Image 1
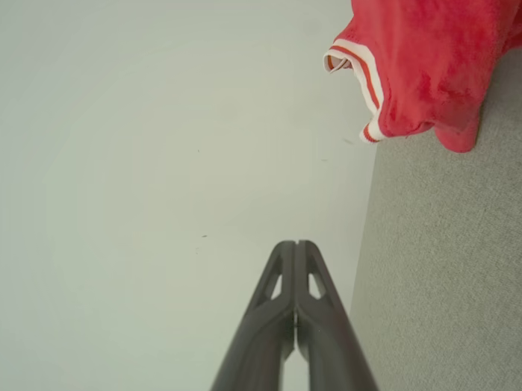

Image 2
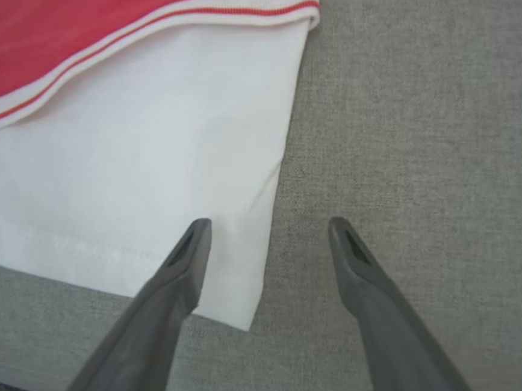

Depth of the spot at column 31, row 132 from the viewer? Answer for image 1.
approx. 54.8 cm
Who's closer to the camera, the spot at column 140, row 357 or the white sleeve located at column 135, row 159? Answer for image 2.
the spot at column 140, row 357
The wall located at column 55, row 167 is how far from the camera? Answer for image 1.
approx. 56.3 cm
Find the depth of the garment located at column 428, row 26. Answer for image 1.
approx. 12.8 cm
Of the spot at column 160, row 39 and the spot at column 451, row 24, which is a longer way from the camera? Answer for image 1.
the spot at column 160, row 39
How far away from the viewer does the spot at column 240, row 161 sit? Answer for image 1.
approx. 55.9 cm
